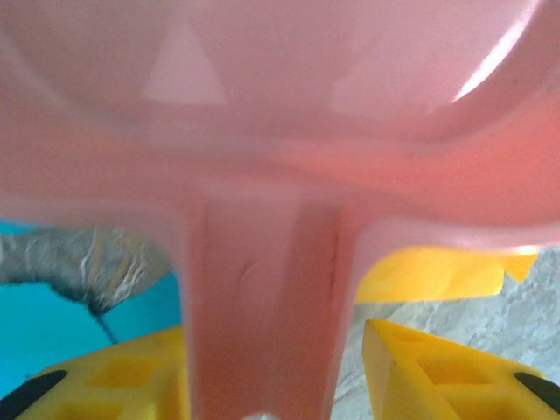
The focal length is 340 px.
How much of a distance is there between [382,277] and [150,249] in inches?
2.40

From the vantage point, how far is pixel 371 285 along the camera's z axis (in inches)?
3.60

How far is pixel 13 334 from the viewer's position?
0.10 metres

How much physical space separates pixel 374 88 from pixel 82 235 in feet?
0.26

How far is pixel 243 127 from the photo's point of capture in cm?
7.8

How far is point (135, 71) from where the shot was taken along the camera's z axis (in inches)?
2.94

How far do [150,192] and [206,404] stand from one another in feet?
0.16

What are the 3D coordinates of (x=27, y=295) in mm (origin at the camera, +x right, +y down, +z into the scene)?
(-69, 23, 92)

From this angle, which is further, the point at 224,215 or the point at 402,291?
the point at 402,291

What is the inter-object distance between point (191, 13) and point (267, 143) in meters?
0.03

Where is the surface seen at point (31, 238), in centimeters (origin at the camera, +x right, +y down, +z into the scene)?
(-6.4, 0.7, 8.6)

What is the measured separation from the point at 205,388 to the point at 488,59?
9.6 cm

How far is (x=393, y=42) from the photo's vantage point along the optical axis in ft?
0.24

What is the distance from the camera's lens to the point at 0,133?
0.209ft

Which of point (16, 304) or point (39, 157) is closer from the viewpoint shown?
point (39, 157)

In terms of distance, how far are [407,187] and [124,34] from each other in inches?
2.65

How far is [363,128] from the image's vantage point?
0.08 metres

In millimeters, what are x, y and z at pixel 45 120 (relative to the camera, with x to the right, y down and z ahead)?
(-51, -19, 72)

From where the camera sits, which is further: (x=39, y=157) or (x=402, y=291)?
(x=402, y=291)

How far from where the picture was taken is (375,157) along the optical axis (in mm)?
78

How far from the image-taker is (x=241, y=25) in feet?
0.23
